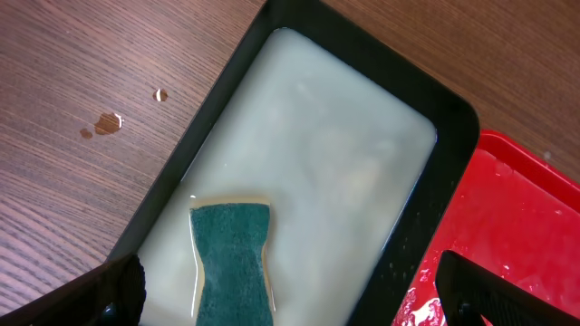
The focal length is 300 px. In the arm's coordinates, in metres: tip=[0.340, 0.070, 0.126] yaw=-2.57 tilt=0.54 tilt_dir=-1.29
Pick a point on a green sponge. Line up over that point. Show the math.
Green sponge: at (230, 225)
Going straight down, the gripper lands at: (261, 222)
Offset right in the picture ≈ -0.021 m
Offset up in the picture ≈ -0.001 m
Picture right, in the arm's axes = (cos(yaw), sin(yaw)) = (cos(-2.57), sin(-2.57)) = (-0.841, -0.541)
Picture up, in the arm's axes = (-sin(yaw), cos(yaw)) = (0.541, -0.841)
Move = offset right × picture right + offset up × picture up = -0.021 × (-0.841, -0.541) + (-0.001) × (0.541, -0.841) = (0.017, 0.012) m
New position = tip + move = (0.340, 0.070) + (0.017, 0.012) = (0.357, 0.082) m
Length of the move = √(0.017² + 0.012²) = 0.021 m
Lined up already (within 0.02 m)? 0.021 ≥ 0.02, so no
